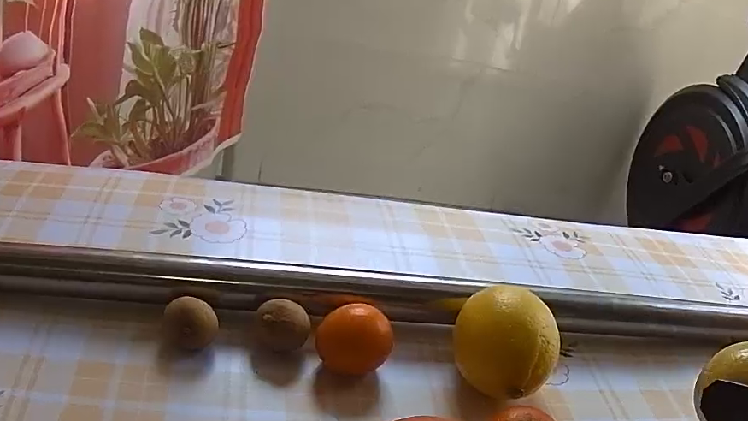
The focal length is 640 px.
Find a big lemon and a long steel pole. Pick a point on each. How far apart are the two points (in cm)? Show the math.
Big lemon: at (508, 340), depth ≈ 31.2 cm
Long steel pole: at (264, 276), depth ≈ 33.2 cm
Gap in the image plane ≈ 12.9 cm
Depth gap = 33.2 − 31.2 = 2.0 cm
Straight-line distance = √(gap in the image plane² + depth gap²) = √(12.9² + 2.0²) = 13.1 cm
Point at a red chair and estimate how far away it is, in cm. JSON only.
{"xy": [24, 85], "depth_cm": 62.3}
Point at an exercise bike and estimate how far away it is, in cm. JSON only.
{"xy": [743, 152], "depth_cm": 111.2}
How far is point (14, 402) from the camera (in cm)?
24.9
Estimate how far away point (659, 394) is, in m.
0.37
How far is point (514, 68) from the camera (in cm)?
143.3
